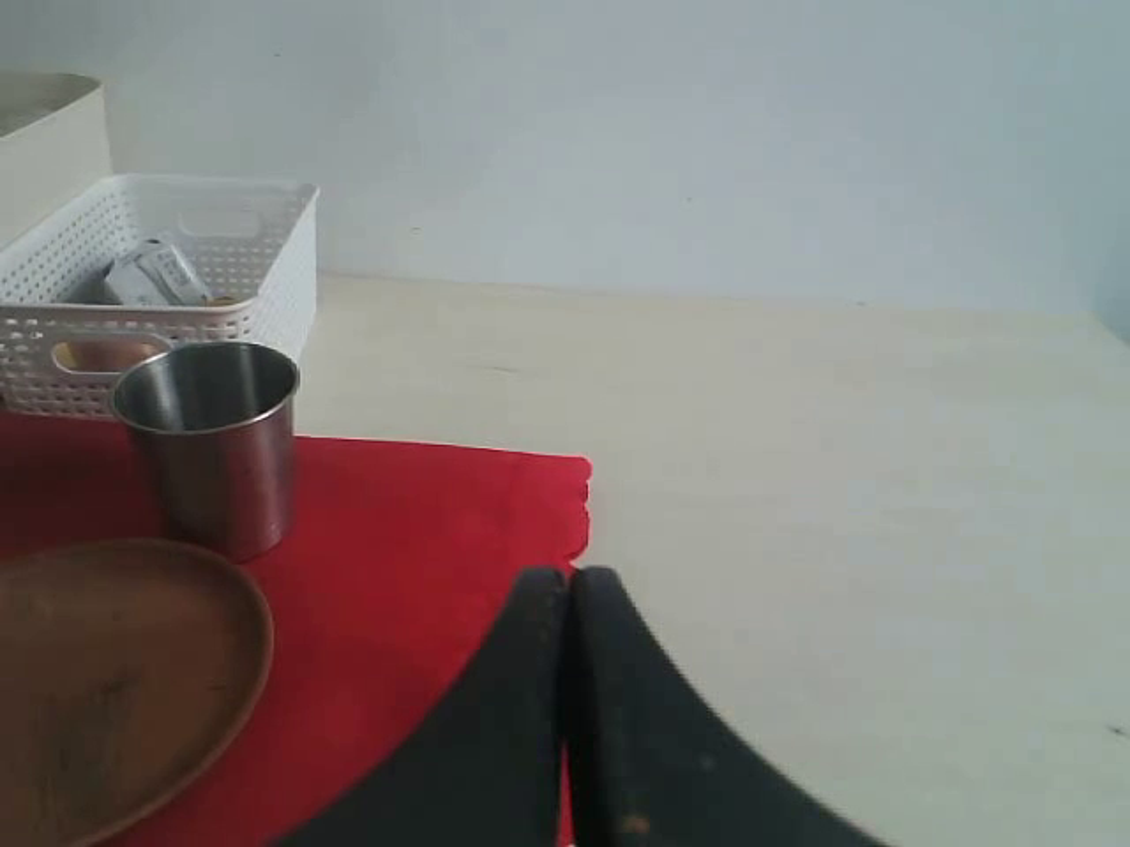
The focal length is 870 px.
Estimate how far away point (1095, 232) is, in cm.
64.8
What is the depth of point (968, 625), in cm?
39.8
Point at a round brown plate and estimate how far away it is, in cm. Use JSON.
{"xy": [135, 643], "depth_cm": 34.7}
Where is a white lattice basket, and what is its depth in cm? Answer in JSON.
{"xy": [244, 233], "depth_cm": 62.5}
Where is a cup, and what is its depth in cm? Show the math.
Pixel: (205, 410)
Endpoints: (197, 542), (207, 343)
Span in the image = sqrt((207 - 197)^2 + (542 - 343)^2) = 199 px
Physical span: about 9.1 cm
Distance = focal length * physical span / span in the image = 870 * 9.1 / 199 = 39.8 cm
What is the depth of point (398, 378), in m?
0.561
